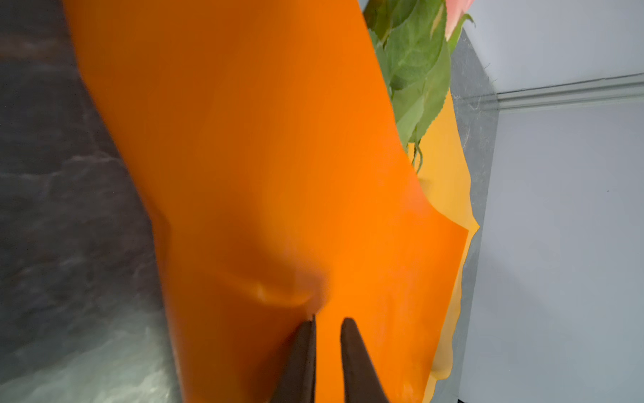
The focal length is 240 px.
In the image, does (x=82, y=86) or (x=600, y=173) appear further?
(x=600, y=173)

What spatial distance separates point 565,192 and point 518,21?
1.176ft

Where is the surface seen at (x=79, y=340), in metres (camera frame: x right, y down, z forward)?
(-0.080, 0.043, 0.081)

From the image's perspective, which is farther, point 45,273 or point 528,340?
point 528,340

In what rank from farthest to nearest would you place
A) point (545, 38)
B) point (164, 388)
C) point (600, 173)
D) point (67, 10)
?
point (600, 173)
point (545, 38)
point (164, 388)
point (67, 10)

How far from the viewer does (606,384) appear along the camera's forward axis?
47.7 centimetres

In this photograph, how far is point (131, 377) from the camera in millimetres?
93

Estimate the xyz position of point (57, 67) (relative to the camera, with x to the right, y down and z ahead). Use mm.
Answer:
(-77, -36, 70)

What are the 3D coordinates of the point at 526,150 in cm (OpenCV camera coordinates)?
(45.7, -10.7, 53.6)

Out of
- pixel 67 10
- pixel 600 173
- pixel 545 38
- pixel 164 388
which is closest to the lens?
pixel 67 10

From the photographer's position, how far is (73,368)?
0.266 feet

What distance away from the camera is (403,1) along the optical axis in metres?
0.108

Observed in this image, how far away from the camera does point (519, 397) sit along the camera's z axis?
0.568 m

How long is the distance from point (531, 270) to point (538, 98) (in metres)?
0.351

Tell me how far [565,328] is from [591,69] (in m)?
0.480

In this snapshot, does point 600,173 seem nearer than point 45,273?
No

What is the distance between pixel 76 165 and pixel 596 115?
0.743 metres

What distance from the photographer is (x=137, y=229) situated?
0.290ft

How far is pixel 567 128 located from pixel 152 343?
2.377ft

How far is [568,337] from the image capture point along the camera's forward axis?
0.509m

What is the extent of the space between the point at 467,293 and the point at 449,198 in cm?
29.0

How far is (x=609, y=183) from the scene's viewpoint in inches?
18.18

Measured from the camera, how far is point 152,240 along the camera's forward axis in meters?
0.092
